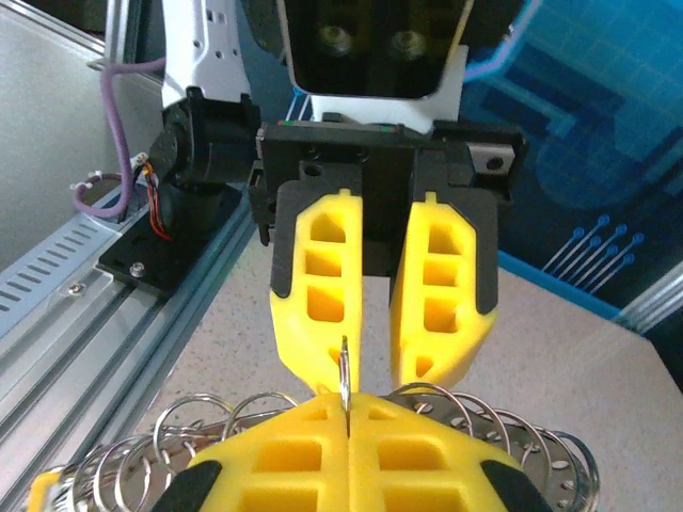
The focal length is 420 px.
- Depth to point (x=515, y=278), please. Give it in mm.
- 697 millimeters
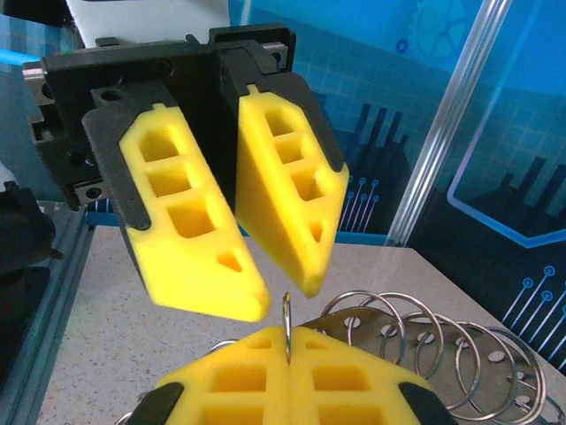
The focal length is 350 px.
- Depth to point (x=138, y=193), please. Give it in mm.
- 87 millimeters
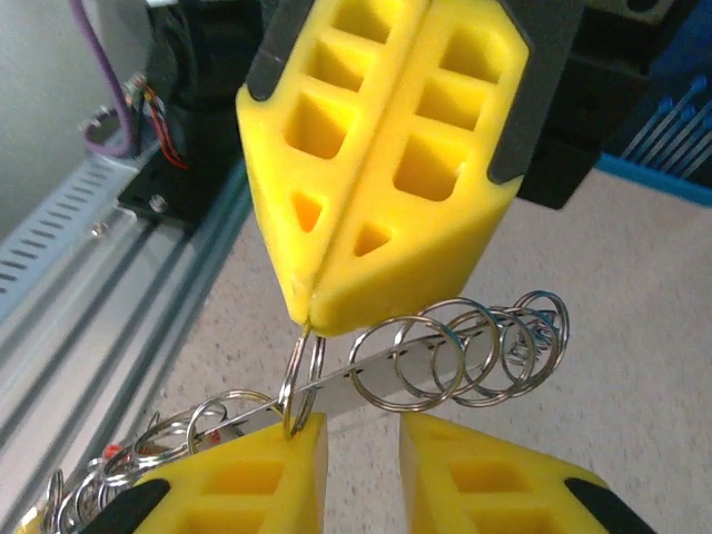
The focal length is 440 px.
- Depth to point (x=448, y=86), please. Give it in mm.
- 73 millimeters
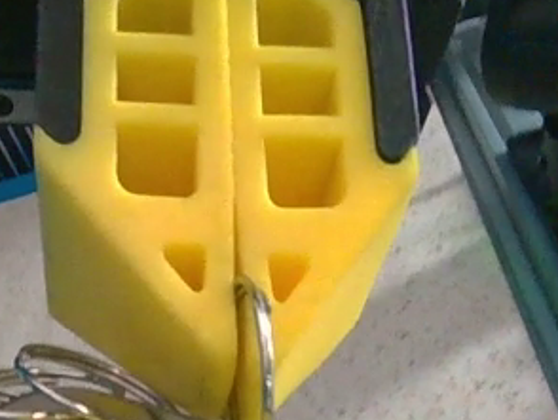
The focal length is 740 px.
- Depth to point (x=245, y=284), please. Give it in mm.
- 88 millimeters
